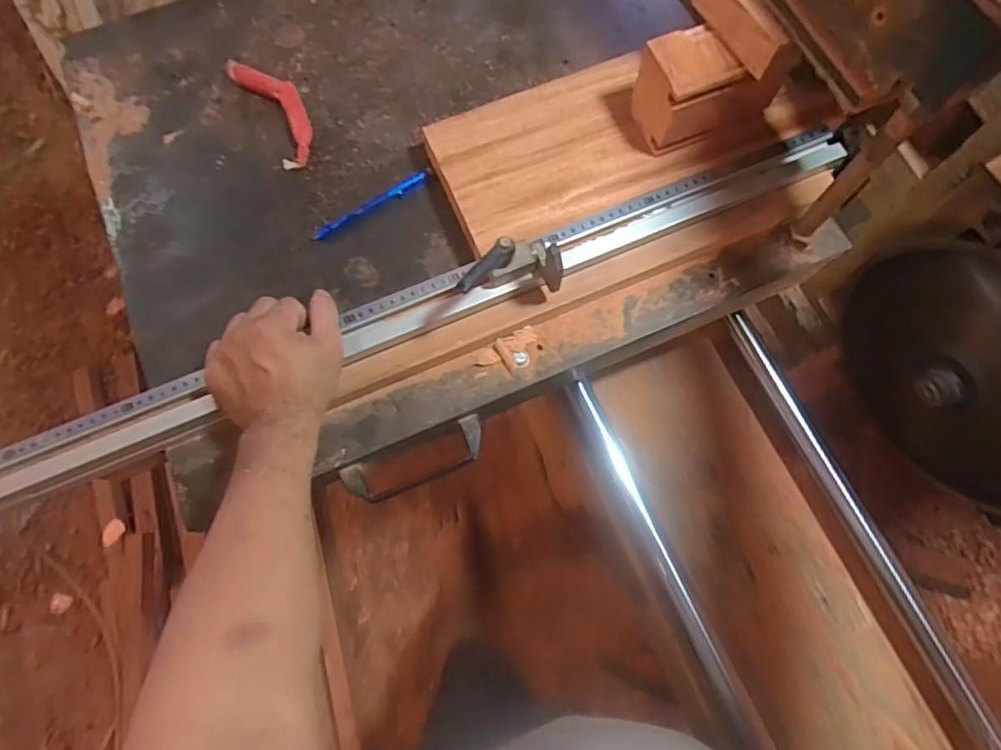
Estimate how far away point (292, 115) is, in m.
0.604
